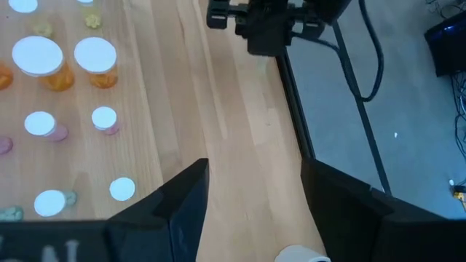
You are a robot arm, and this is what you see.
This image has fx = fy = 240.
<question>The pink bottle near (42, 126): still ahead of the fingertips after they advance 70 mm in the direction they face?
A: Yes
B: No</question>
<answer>A</answer>
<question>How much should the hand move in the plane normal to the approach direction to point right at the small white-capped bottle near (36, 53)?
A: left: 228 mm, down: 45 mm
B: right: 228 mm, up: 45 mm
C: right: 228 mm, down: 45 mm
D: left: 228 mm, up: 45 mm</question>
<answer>D</answer>
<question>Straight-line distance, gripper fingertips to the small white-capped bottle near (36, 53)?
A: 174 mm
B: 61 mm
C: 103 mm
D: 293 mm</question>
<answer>D</answer>
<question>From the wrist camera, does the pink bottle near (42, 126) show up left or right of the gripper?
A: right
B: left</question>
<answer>B</answer>
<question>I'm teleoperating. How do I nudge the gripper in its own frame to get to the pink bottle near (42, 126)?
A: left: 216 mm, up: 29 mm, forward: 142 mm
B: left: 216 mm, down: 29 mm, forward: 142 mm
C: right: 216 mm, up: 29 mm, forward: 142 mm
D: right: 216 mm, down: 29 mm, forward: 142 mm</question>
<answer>B</answer>
